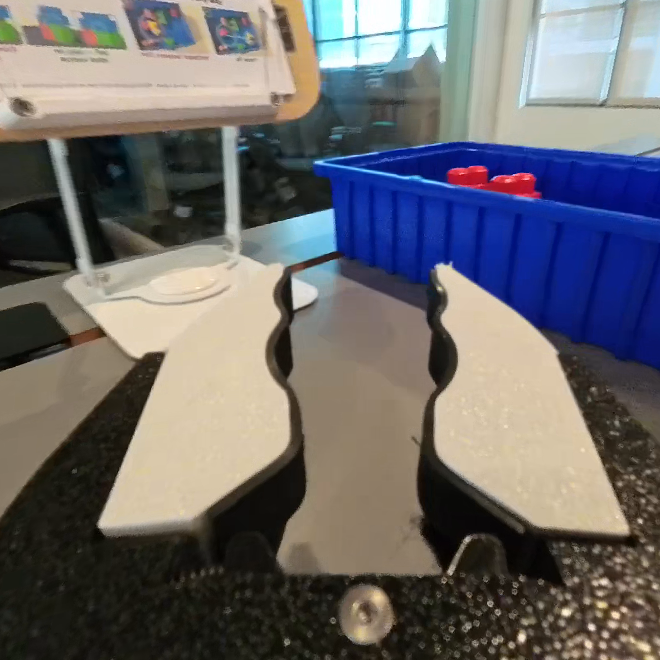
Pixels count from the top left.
(1) The spot at 573,621 or the spot at 340,491, which one's closer? Return JSON.
Solution: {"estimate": "spot at 573,621"}
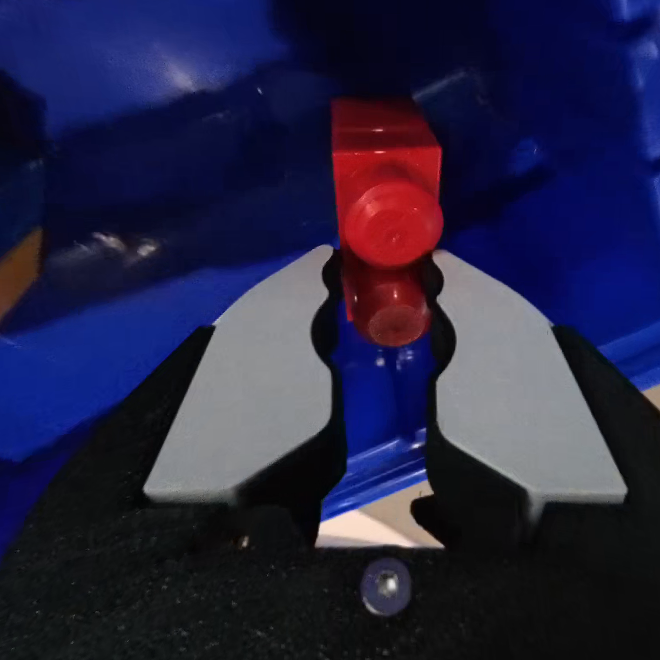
(2) The spot at 223,449 or the spot at 249,652, which one's closer? Return JSON.
Solution: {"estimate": "spot at 249,652"}
